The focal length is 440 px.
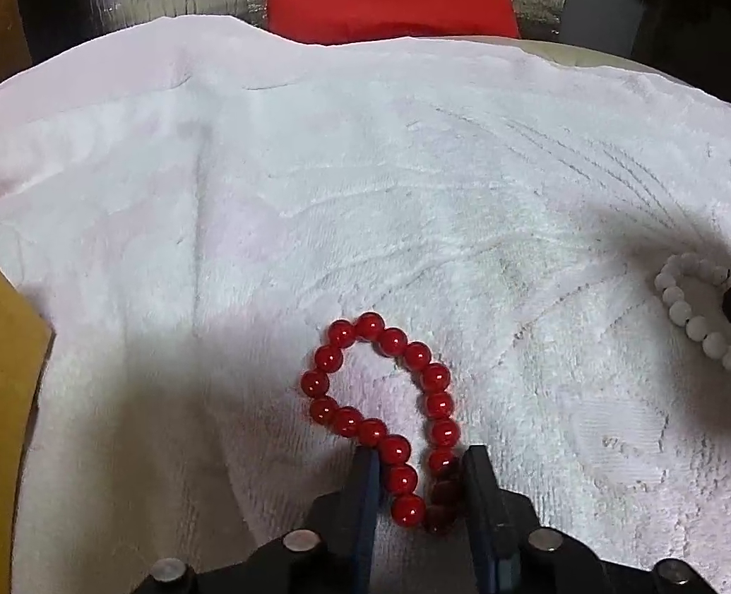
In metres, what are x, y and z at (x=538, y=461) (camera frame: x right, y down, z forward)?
(0.051, 0.048, 0.115)

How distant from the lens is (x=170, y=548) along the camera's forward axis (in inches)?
4.25

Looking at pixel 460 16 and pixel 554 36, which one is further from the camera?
pixel 554 36

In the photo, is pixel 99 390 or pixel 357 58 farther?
pixel 357 58

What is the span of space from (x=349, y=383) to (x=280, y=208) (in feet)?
0.345

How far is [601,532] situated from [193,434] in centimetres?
13.3

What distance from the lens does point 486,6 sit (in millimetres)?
573

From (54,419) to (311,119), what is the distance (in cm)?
23.7

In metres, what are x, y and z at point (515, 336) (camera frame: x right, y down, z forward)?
(0.051, 0.013, 0.142)

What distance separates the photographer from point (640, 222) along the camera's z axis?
0.186 meters

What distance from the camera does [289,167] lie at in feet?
0.770

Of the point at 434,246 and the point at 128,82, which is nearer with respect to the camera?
the point at 434,246

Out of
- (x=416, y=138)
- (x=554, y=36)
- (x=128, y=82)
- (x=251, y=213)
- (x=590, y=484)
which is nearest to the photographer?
(x=590, y=484)

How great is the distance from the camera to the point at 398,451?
0.117 meters

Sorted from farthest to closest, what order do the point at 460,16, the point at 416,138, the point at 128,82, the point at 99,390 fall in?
the point at 460,16, the point at 128,82, the point at 416,138, the point at 99,390

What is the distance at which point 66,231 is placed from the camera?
23.1 cm

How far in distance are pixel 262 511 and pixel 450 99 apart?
11.34 inches

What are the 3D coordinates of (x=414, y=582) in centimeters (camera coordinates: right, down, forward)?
(1.1, 7.6, 9.7)

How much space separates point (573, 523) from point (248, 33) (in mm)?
533

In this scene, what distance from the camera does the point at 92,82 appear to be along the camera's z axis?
367 mm

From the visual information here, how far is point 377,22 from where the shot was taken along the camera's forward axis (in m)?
0.556

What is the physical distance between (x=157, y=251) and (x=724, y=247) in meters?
0.297

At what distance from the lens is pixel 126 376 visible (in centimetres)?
15.1
